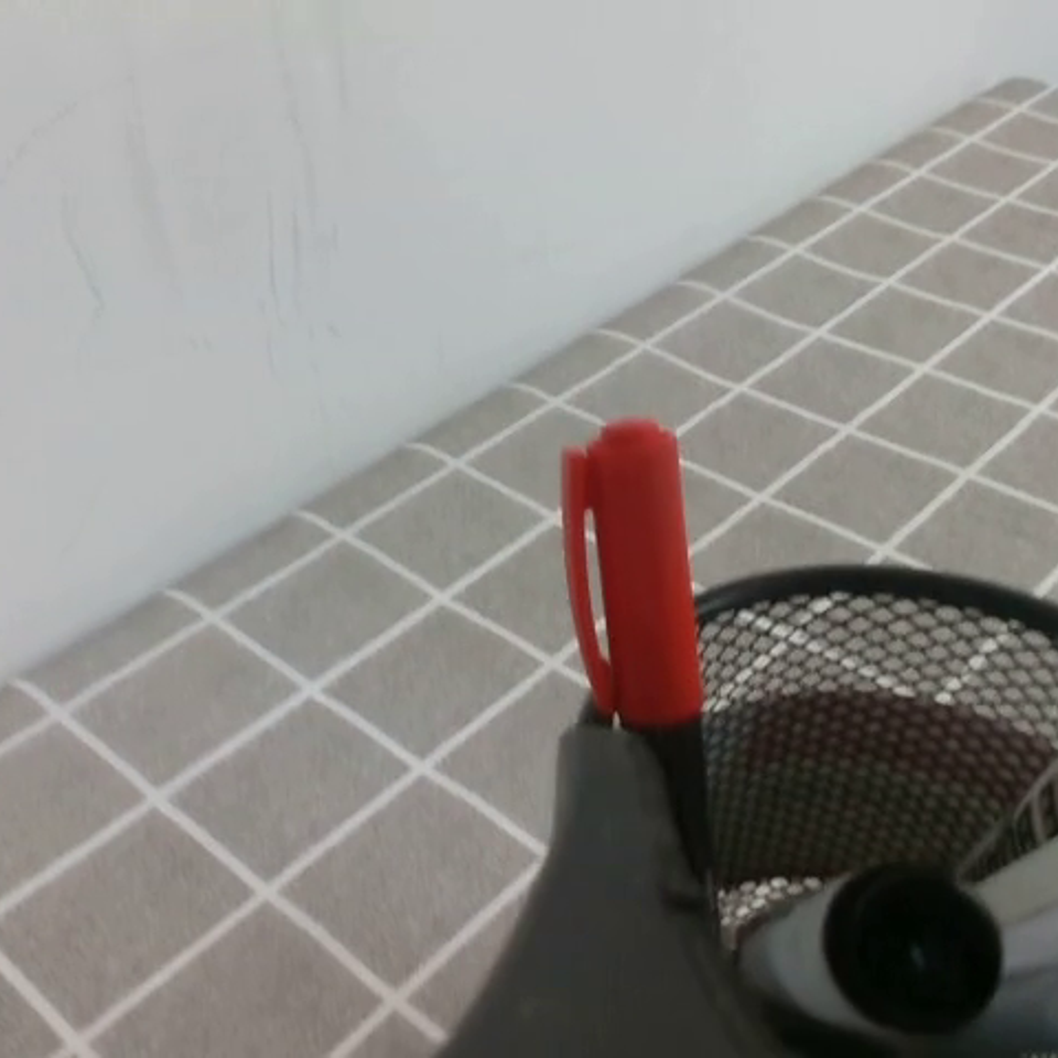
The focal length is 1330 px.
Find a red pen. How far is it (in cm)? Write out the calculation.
Location: (633, 571)
Edge pixels: (584, 657), (695, 645)
Size in the image = √((695 − 584)² + (657 − 645)²) = 112 px
True size ≈ 1.5 cm
Distance = focal length × true size / size in the image = 1330 × 1.5 / 112 = 17.8 cm
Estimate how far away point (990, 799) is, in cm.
21.3
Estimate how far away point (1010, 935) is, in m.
0.169
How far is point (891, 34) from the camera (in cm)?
54.6
